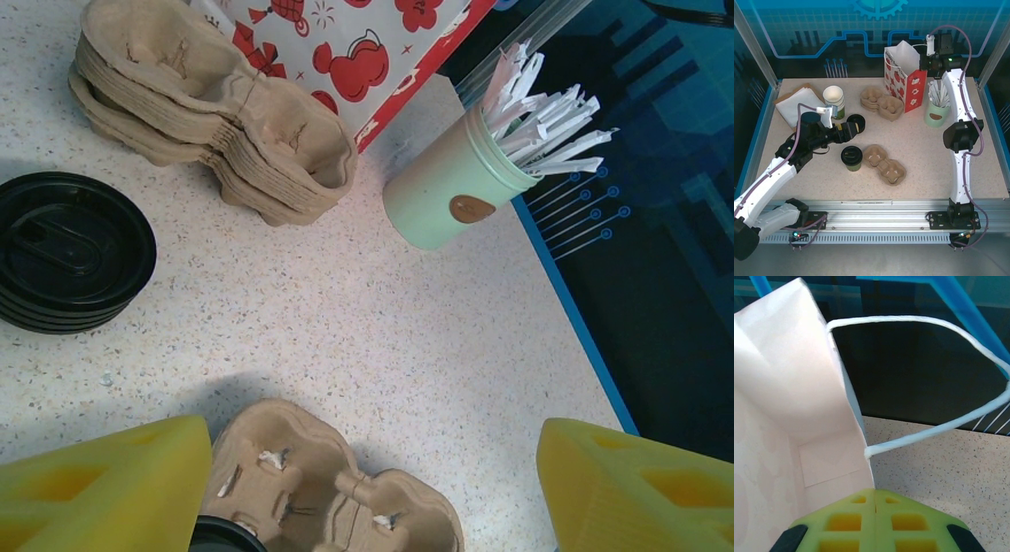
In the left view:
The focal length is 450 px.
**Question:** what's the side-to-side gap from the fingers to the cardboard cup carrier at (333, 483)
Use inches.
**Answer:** 1.1 inches left

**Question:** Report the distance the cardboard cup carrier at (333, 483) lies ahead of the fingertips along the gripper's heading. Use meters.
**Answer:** 0.146 meters

